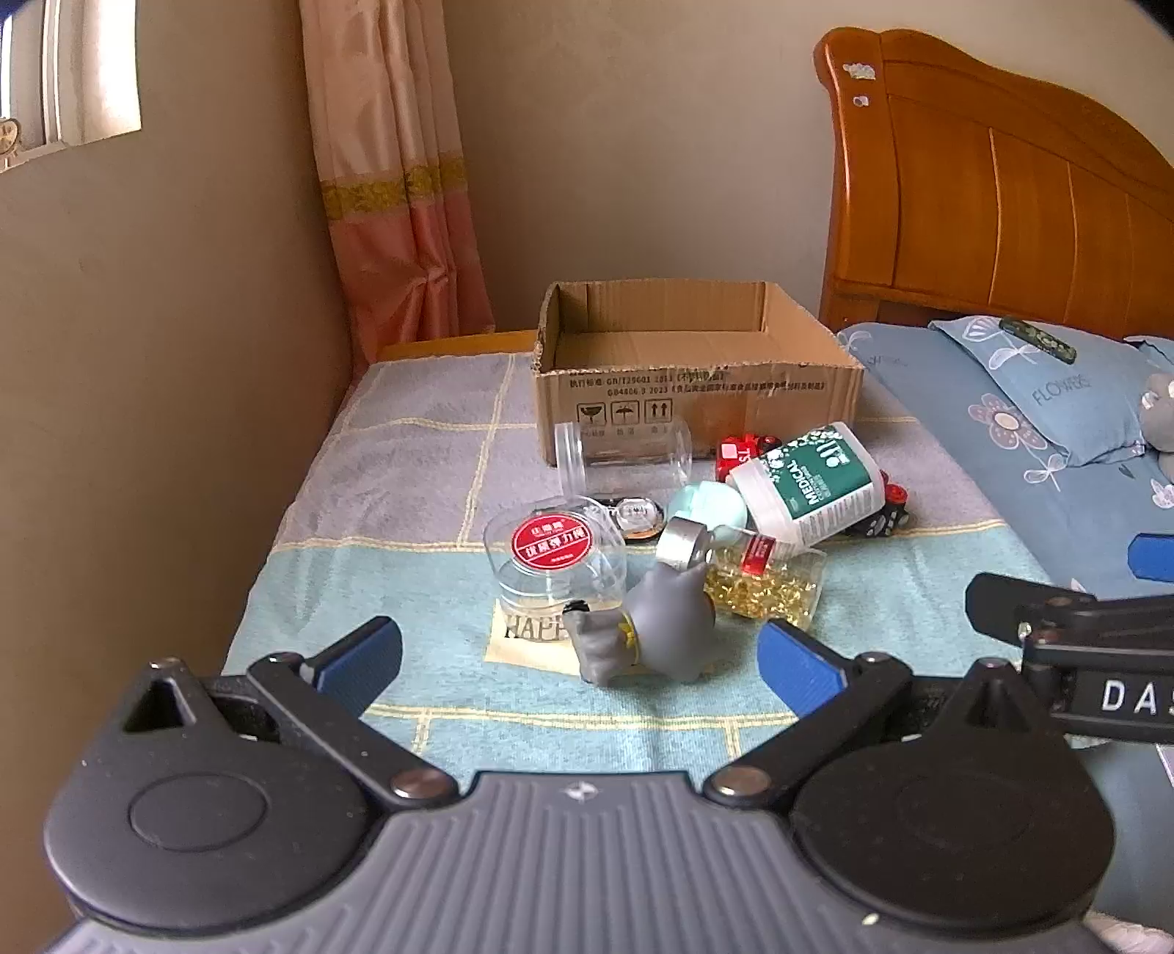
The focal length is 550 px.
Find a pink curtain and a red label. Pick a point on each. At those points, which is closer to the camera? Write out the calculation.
Pink curtain: at (396, 191), depth ≈ 67.5 cm
Red label: at (551, 557), depth ≈ 28.4 cm
Compare the depths: 28.4 < 67.5
Answer: red label
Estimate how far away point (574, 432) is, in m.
0.359
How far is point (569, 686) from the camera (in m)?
0.257
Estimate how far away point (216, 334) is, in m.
0.530
